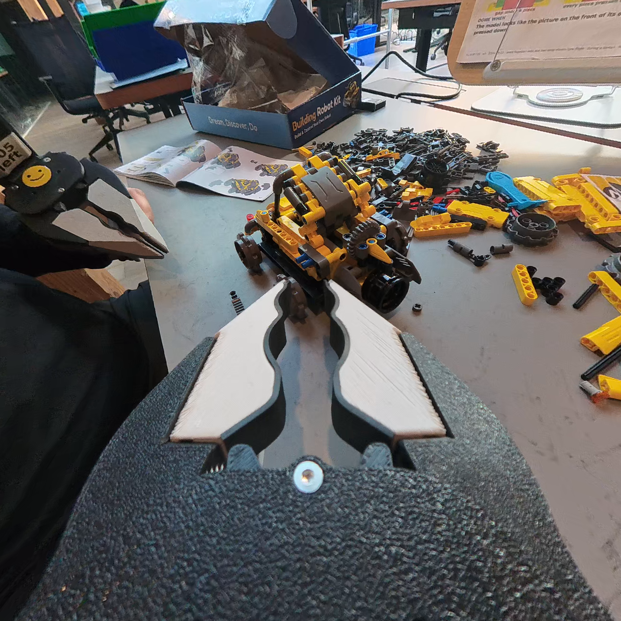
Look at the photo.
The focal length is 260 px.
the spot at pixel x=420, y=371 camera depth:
8.1 centimeters
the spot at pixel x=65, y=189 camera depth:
25.0 centimeters
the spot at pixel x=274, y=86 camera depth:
48.5 centimeters
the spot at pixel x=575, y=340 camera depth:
18.2 centimeters
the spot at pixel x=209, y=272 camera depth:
28.3 centimeters
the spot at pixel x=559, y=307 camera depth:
20.0 centimeters
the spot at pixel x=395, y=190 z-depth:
33.0 centimeters
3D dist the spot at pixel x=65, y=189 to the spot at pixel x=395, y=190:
35.4 centimeters
